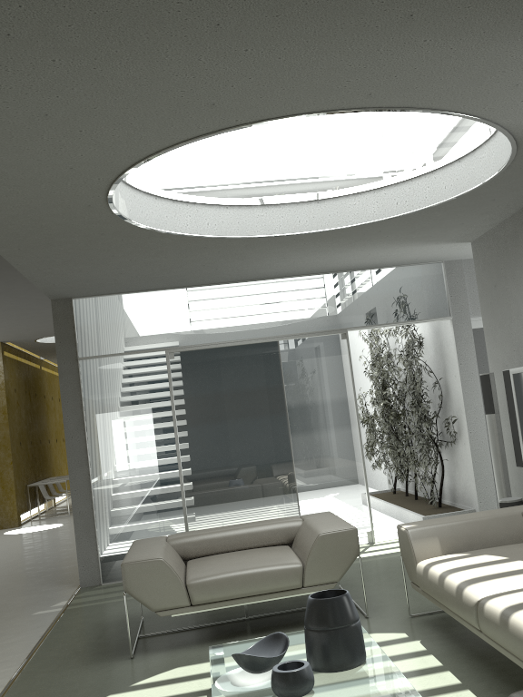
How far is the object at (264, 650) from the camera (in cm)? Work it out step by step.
Edge pixels: (239, 666), (288, 639)
Physical span: about 25.5 cm
Span in pixels = sqrt((288 - 239)^2 + (666 - 639)^2) = 56 px
Focal length: about 810 px
Distance = focal length * physical span / span in pixels = 810 * 25.5 / 56 = 368.8 cm
